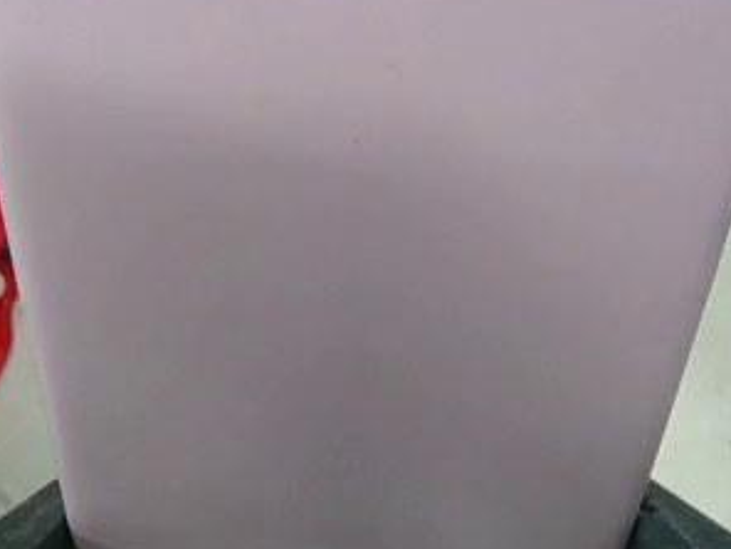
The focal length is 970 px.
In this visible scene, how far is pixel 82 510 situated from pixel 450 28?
66 mm

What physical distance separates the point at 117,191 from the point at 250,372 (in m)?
0.022

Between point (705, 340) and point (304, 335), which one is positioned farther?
point (705, 340)

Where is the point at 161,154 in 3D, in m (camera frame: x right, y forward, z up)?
(-0.017, 0.083, 0.010)

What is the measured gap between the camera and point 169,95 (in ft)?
0.264

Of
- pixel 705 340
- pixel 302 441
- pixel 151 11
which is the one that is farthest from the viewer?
pixel 705 340

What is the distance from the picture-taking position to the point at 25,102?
0.266 ft

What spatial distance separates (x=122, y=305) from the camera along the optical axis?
91 mm

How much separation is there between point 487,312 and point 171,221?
0.030m

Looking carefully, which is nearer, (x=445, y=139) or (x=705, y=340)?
(x=445, y=139)

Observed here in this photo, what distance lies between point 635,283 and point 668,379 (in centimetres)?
1.3

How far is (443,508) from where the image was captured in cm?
10.5

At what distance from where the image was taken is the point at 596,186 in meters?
0.085

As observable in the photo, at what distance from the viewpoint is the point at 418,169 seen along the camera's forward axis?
3.30 inches

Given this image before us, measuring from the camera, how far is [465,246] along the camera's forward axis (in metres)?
0.088

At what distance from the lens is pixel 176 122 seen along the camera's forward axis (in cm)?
8.2

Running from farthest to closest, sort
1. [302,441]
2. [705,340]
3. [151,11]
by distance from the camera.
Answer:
1. [705,340]
2. [302,441]
3. [151,11]

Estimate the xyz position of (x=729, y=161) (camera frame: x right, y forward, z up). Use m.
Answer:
(0.031, 0.085, 0.010)

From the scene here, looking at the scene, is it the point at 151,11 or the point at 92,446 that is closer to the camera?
the point at 151,11

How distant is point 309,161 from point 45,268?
27 millimetres

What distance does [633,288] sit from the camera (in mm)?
91

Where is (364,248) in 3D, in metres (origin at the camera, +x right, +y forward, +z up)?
(0.000, 0.088, 0.002)

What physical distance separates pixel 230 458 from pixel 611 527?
0.144ft
